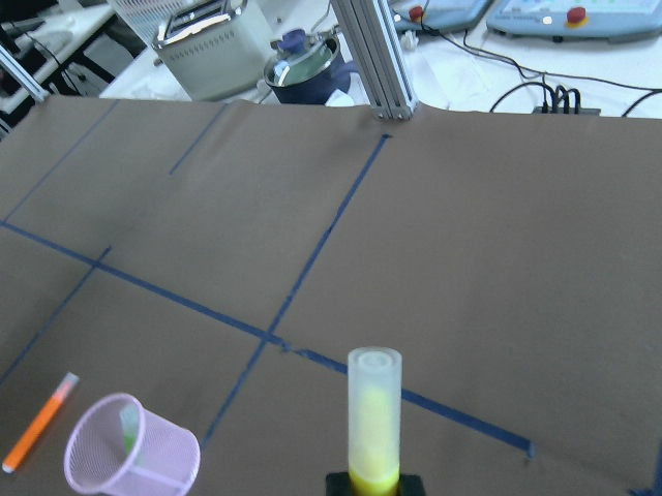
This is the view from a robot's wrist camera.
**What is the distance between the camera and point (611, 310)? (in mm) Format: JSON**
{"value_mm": 439}

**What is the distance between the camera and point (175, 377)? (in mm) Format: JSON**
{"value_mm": 592}

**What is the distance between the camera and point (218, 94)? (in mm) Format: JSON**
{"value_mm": 1144}

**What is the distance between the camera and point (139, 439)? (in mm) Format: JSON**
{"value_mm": 431}

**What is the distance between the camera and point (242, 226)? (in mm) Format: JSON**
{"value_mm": 714}

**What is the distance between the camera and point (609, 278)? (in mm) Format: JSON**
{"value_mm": 457}

